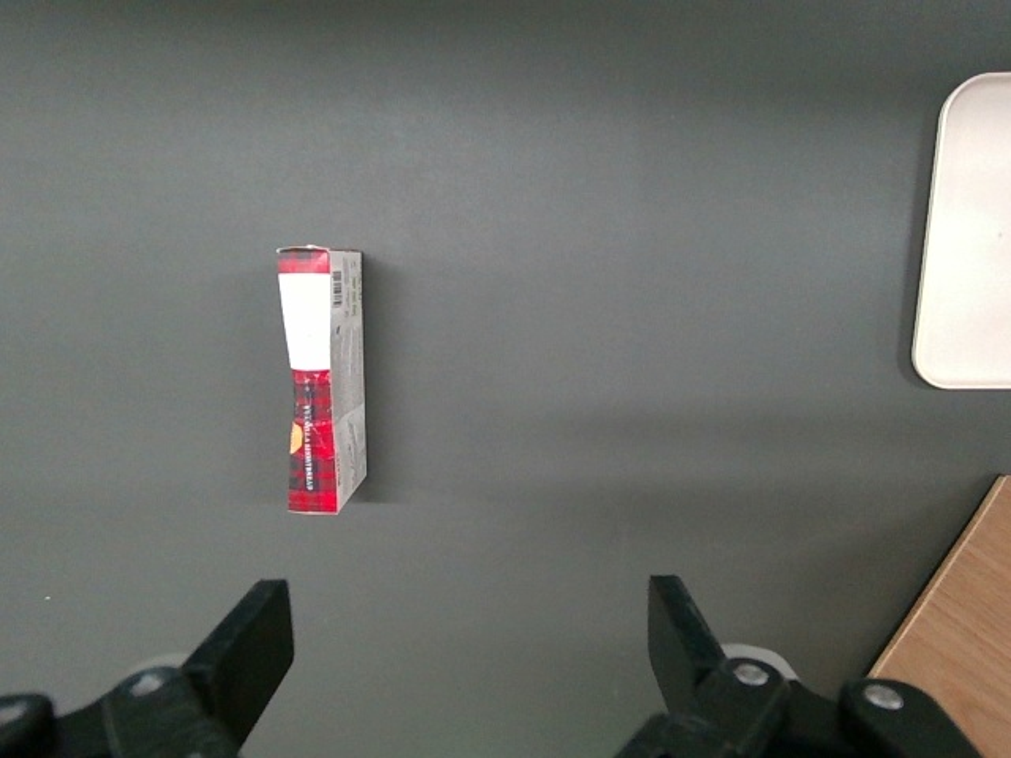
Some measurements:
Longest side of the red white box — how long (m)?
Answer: It comes to about 0.20m.
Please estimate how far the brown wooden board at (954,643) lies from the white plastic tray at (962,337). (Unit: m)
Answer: Looks like 0.27m.
